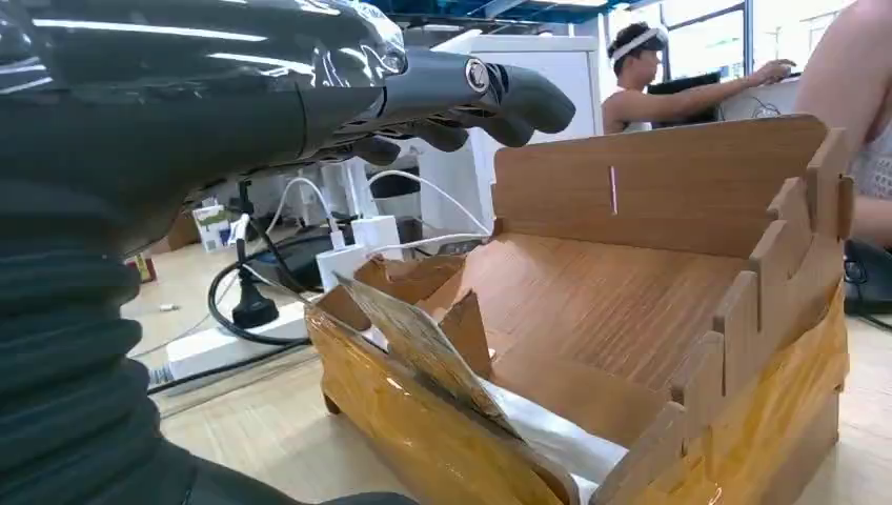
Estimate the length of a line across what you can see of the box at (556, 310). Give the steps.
True size ≈ 23.8 cm
Opposite edges: (309, 310), (842, 310)
Size in the image = 842 − 309 = 533 px
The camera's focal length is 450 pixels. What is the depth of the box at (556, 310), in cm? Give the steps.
Depth = focal length × true size / size in the image = 450 × 23.8 / 533 = 20.1 cm
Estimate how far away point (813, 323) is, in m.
0.16
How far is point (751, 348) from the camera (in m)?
0.13
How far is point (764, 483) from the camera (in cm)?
14.3
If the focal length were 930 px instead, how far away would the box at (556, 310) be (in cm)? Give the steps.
Depth = focal length × true size / size in the image = 930 × 23.8 / 533 = 41.5 cm
